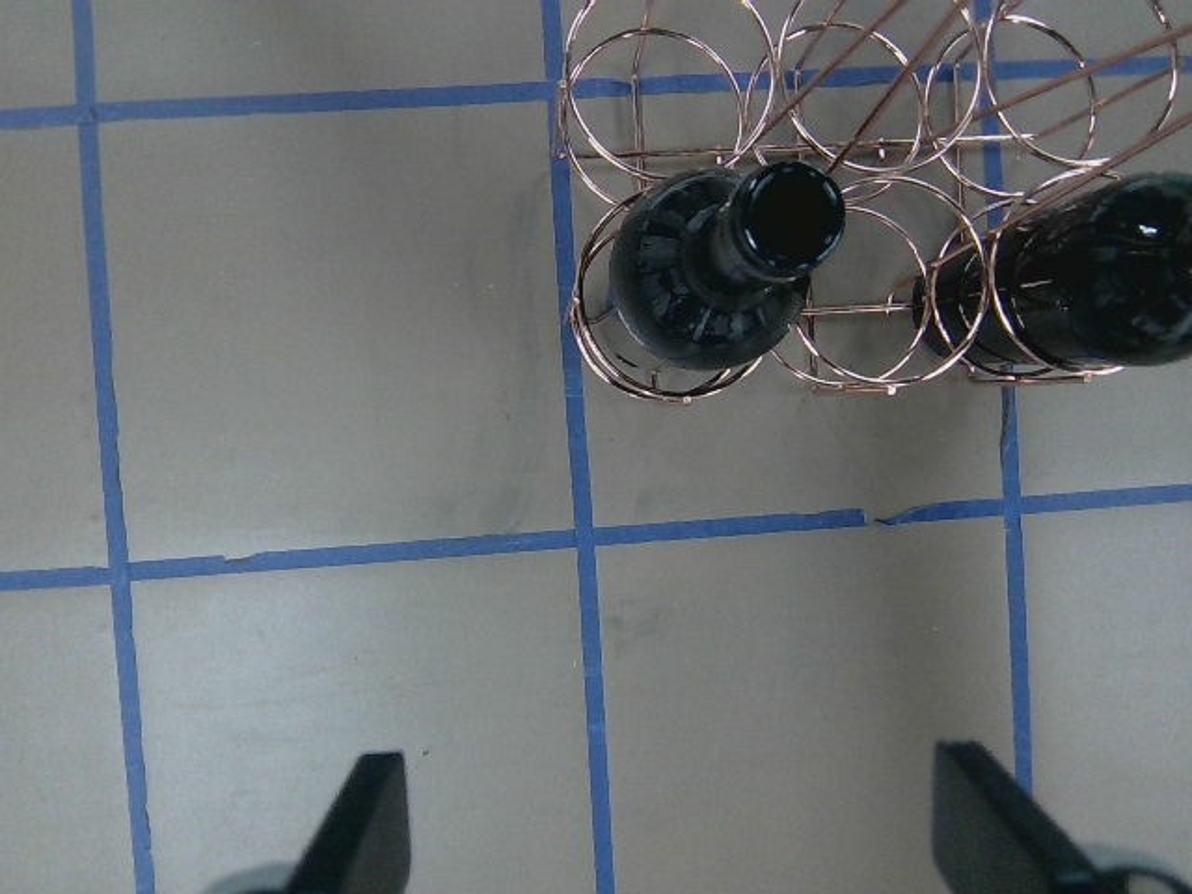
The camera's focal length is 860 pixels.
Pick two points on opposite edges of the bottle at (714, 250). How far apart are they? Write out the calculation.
True span ≈ 6.8 cm
Endpoints: (631, 206), (803, 299)
Apparent span = sqrt((803 - 631)^2 + (299 - 206)^2) = 196 px
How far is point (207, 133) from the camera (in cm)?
44.7
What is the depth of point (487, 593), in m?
0.463
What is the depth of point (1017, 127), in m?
0.470
